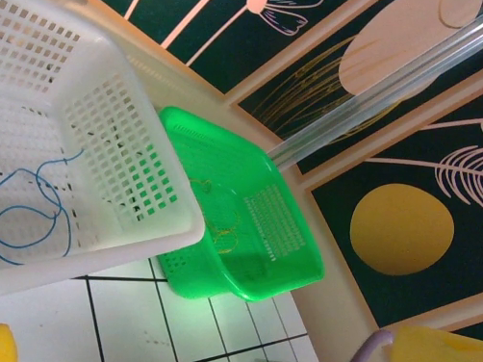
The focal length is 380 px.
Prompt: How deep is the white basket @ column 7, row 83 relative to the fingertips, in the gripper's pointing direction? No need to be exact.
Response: 14 inches

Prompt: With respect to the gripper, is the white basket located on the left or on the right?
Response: left

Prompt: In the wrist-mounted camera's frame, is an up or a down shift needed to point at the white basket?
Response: up

